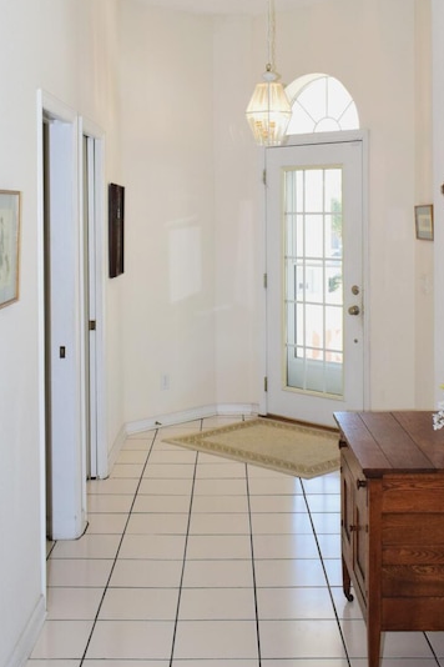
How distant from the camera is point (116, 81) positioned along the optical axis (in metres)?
5.52

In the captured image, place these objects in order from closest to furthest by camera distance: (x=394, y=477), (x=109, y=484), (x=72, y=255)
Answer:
1. (x=394, y=477)
2. (x=72, y=255)
3. (x=109, y=484)

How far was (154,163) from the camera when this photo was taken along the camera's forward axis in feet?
20.1

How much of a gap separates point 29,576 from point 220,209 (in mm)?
3813

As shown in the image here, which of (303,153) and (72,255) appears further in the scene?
(303,153)

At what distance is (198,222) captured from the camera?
646 centimetres

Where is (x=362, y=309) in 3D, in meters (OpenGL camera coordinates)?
(0.94, 0.17, -5.90)

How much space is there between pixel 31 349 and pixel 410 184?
3.20 metres

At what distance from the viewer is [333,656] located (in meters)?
3.16

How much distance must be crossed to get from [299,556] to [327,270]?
2550 mm

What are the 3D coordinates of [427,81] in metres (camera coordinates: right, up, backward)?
(1.25, 1.52, -5.18)

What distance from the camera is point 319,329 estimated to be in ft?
20.4

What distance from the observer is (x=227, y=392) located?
6.72 meters

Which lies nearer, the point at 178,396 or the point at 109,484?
the point at 109,484

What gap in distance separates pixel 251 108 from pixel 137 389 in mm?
2117

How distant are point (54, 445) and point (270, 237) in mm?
2790

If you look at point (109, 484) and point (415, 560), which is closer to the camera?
point (415, 560)

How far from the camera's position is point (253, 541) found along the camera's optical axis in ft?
13.8

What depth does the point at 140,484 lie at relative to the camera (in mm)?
5060

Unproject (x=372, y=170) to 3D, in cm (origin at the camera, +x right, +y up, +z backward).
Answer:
(100, 108, -575)

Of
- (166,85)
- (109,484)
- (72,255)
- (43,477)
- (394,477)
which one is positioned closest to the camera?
(394,477)

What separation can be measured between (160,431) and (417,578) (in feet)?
11.5

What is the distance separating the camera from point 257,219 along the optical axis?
6497 mm
